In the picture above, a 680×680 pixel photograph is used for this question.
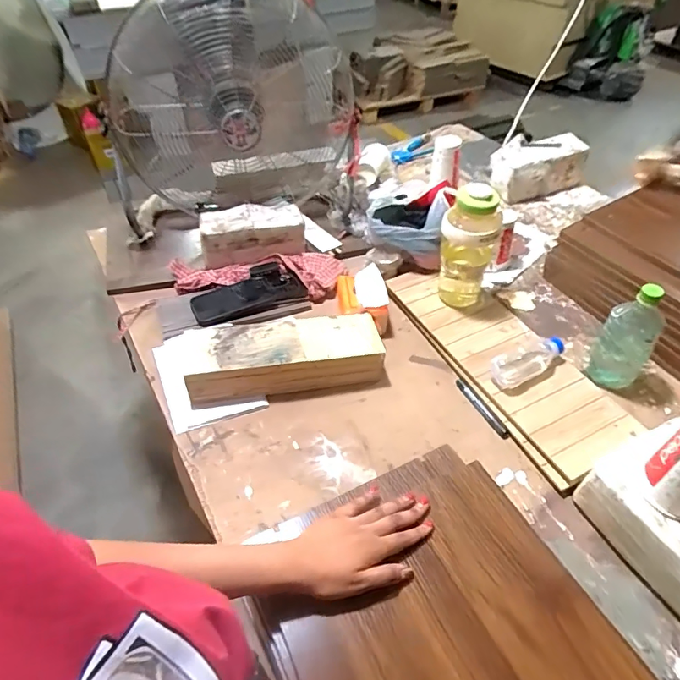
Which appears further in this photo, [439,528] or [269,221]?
[269,221]

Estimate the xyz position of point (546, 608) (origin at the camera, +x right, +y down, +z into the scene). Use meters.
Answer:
(0.230, 0.299, 0.530)

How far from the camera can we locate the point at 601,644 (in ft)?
1.651

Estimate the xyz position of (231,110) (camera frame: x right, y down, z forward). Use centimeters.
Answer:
(-22.3, -47.1, 97.8)

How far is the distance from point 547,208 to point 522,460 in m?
0.814

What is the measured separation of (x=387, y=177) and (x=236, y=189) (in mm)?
427

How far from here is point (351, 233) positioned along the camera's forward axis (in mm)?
1229

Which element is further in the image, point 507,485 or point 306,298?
point 306,298

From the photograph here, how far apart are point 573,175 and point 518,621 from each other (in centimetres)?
119.2

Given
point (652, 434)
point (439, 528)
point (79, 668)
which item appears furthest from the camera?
point (652, 434)

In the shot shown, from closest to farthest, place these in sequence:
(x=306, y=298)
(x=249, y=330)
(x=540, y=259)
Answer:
(x=249, y=330)
(x=306, y=298)
(x=540, y=259)

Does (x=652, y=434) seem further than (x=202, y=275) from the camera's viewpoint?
No

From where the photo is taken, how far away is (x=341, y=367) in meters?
0.843

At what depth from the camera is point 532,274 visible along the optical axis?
1.123 m

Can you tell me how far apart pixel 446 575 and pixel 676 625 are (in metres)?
0.323

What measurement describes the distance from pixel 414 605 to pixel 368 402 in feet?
1.261

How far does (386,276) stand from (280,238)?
262mm

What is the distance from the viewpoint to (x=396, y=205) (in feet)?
3.412

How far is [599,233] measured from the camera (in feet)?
3.278

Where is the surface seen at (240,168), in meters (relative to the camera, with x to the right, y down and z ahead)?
(-0.293, -0.505, 1.406)

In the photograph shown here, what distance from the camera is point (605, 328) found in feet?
2.710

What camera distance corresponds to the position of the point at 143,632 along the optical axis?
0.220 meters

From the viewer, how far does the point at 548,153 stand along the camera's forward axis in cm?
125.8
